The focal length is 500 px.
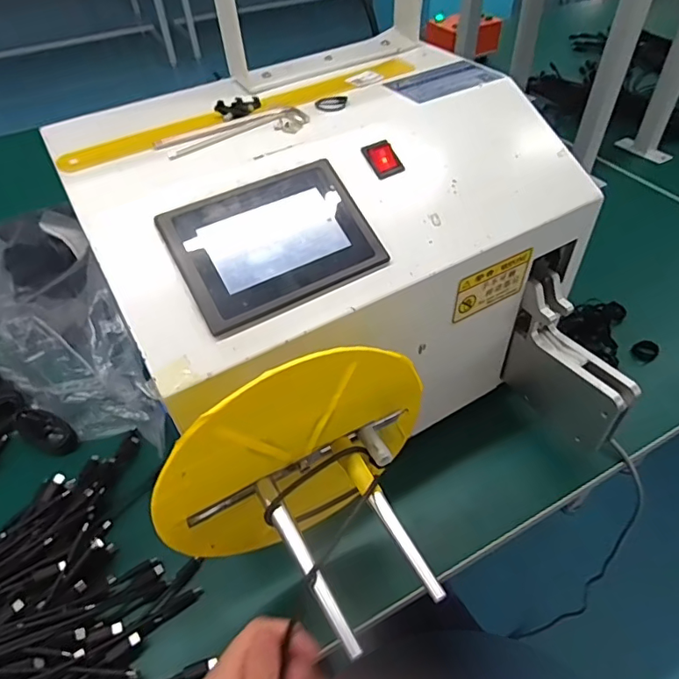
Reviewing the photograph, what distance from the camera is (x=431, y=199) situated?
1.308 ft

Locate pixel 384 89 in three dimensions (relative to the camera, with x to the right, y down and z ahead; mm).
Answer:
(41, -228, 457)

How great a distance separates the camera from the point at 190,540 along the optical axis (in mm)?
343

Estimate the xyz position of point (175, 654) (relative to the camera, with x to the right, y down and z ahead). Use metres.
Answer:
(-0.136, 0.263, 0.419)

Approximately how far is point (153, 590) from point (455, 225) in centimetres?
40.7

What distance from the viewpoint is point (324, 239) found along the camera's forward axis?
36.4 cm

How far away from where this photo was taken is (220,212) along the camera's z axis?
1.170 ft

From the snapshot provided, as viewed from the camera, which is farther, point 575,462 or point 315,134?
point 575,462

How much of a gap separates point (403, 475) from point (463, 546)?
20.2cm

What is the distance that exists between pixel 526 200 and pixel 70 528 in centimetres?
49.2

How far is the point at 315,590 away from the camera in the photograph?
11.48 inches

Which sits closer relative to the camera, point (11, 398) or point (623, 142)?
point (11, 398)

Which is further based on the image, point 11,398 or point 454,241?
point 11,398

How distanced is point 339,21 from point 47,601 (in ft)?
2.788

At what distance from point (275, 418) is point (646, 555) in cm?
137.8

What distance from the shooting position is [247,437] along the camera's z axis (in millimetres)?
305

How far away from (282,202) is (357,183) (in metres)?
0.064

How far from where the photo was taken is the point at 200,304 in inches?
13.12

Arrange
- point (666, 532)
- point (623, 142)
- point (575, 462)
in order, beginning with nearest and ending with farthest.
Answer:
point (575, 462), point (623, 142), point (666, 532)

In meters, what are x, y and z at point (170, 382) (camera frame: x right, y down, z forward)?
(-0.105, 0.027, 0.313)

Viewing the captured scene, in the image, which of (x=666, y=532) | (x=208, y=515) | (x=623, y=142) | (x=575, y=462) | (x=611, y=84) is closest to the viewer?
(x=208, y=515)

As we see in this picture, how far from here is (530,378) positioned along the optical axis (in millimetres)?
511

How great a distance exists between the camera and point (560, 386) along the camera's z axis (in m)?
0.478
